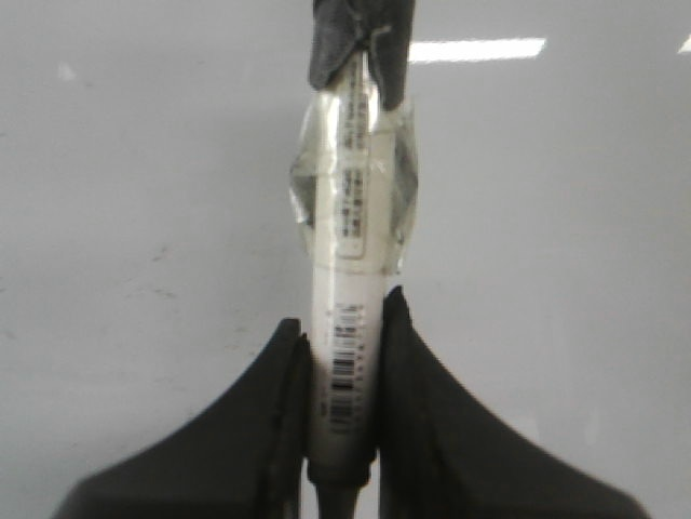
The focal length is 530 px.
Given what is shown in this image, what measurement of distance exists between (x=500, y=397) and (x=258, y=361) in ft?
0.49

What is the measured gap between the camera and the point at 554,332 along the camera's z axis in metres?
0.21

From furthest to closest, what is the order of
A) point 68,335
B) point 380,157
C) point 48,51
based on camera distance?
point 68,335, point 48,51, point 380,157

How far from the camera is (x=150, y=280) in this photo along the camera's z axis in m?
0.20

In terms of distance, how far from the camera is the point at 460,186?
19.3 cm

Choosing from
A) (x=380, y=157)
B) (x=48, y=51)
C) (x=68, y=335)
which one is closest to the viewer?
(x=380, y=157)

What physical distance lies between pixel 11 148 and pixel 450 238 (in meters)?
0.16

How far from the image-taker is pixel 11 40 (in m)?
0.17

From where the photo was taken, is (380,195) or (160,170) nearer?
(380,195)

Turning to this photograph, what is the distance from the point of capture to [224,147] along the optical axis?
0.18m

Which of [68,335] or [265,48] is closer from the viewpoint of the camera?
[265,48]

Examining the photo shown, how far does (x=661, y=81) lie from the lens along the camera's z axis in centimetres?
18.6

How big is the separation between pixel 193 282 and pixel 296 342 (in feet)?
0.33

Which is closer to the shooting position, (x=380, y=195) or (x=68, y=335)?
(x=380, y=195)

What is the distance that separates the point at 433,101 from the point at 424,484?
0.14 m

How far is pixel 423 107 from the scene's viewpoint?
0.18 meters

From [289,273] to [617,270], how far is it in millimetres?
126

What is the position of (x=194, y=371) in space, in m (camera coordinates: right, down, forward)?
(-0.059, 0.053, 0.208)

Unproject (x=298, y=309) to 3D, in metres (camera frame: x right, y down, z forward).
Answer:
(-0.018, 0.028, 0.203)

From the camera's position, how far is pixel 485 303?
0.678 feet

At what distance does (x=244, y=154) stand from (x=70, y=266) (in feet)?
0.25

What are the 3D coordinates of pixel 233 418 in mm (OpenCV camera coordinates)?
(-16, 27, 78)

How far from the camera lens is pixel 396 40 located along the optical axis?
0.10 m
